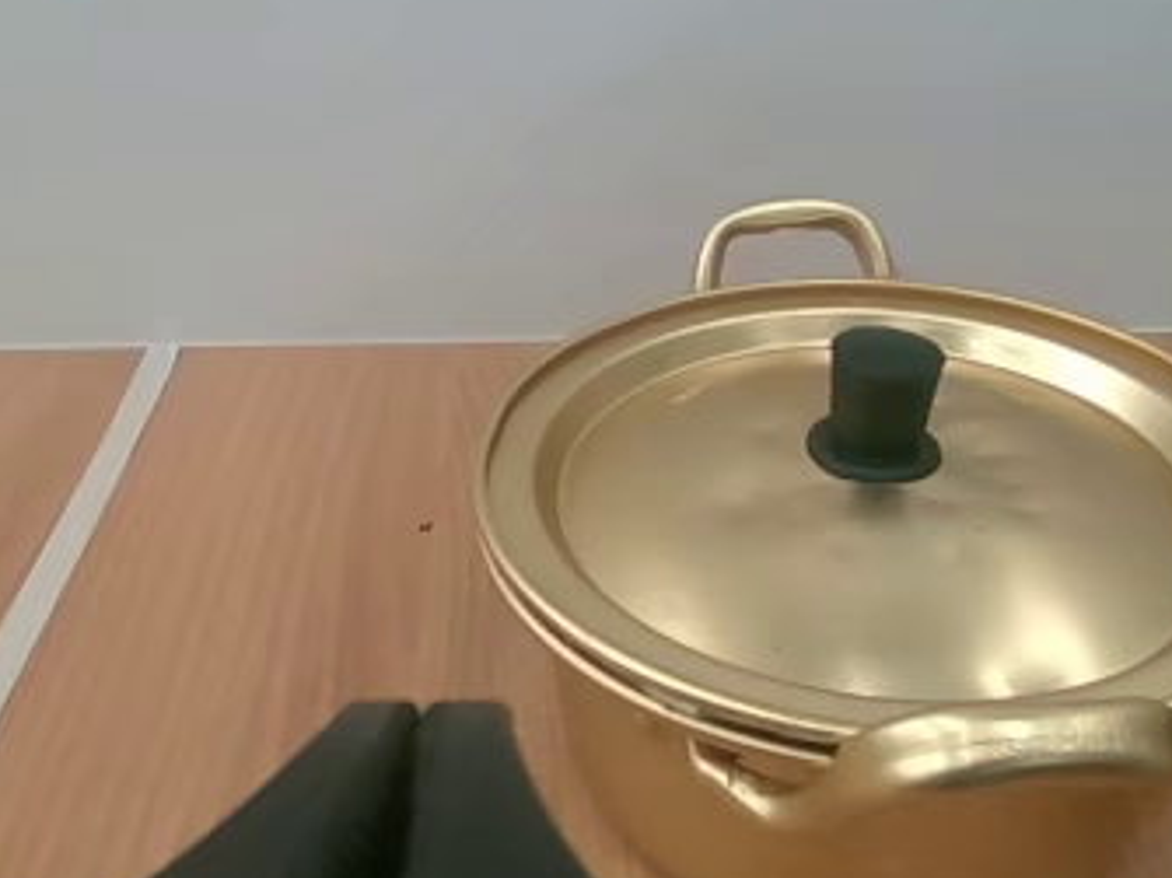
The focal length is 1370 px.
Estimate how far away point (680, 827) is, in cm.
26.1
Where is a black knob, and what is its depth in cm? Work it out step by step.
Position in the image: (869, 439)
Opposite edges: (873, 481), (879, 327)
Size in the image = sqrt((879 - 873)^2 + (481 - 327)^2) = 154 px
Real size ≈ 3.1 cm
Depth = focal length * real size / size in the image = 1370 * 3.1 / 154 = 27.6 cm
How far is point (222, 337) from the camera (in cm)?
50.1
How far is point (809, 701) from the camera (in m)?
0.228
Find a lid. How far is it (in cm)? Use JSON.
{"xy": [820, 508], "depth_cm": 26.9}
